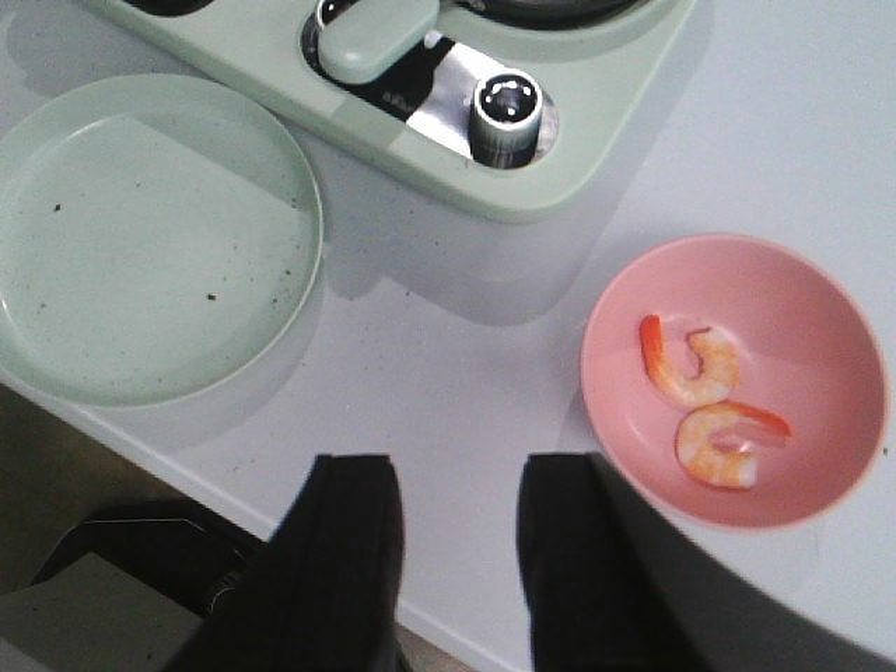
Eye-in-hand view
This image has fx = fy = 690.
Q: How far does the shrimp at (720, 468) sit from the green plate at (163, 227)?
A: 12.1 in
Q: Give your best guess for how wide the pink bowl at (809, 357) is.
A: 5.2 in
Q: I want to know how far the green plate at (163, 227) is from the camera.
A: 14.6 in
